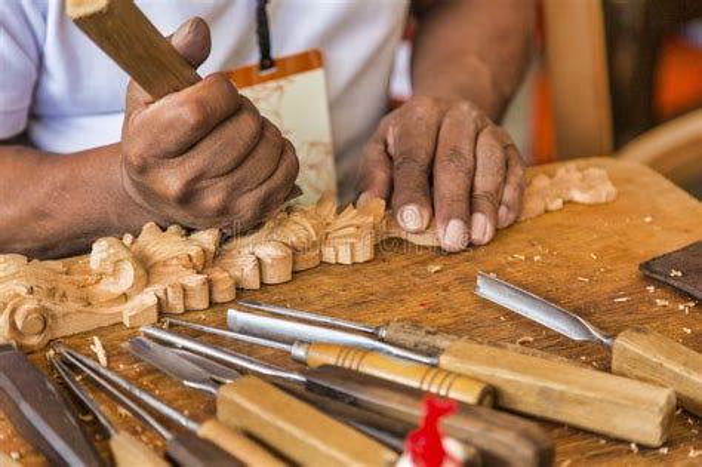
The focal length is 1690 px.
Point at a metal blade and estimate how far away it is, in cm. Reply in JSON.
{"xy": [313, 334], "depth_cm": 91.0}
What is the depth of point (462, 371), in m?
0.845
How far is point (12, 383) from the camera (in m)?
0.860
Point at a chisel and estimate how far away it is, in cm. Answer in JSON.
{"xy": [502, 372], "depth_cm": 83.5}
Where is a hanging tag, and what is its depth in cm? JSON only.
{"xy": [296, 113], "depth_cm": 117.8}
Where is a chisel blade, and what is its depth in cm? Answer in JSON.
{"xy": [538, 310], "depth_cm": 94.2}
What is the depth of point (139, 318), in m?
0.948
